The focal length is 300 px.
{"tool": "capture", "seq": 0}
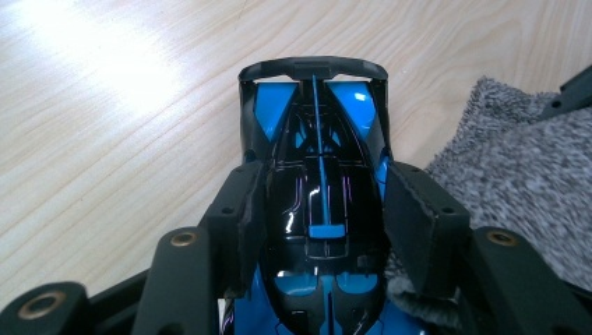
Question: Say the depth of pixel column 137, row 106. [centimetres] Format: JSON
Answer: {"value_cm": 17.1}

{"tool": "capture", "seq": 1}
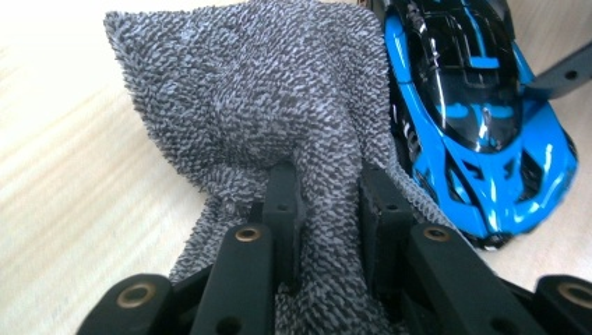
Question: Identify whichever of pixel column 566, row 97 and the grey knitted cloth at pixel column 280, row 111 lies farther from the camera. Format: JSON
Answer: {"value": "pixel column 566, row 97"}

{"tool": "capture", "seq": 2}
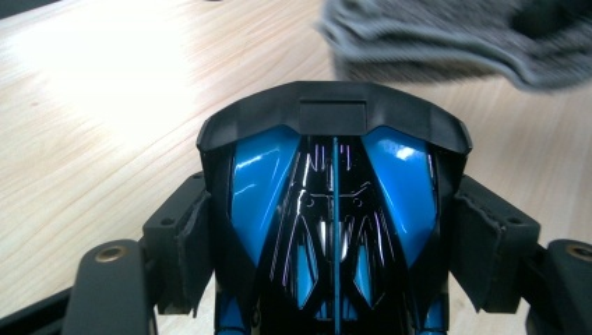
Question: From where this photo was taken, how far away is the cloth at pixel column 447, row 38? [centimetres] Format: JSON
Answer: {"value_cm": 14.8}

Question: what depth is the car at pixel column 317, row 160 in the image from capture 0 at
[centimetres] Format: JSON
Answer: {"value_cm": 11.2}

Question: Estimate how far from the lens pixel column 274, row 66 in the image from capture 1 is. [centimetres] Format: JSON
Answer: {"value_cm": 8.8}

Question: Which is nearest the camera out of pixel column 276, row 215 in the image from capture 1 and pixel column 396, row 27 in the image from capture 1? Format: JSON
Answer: {"value": "pixel column 276, row 215 in the image from capture 1"}

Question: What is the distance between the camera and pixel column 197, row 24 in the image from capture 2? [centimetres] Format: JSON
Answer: {"value_cm": 31.2}

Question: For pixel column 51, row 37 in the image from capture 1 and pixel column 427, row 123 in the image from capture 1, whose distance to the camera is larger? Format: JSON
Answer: {"value": "pixel column 51, row 37 in the image from capture 1"}

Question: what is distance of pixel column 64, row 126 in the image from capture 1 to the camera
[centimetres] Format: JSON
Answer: {"value_cm": 13.1}

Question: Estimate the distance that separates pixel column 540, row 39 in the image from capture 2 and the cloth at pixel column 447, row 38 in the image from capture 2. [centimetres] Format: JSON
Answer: {"value_cm": 4.6}

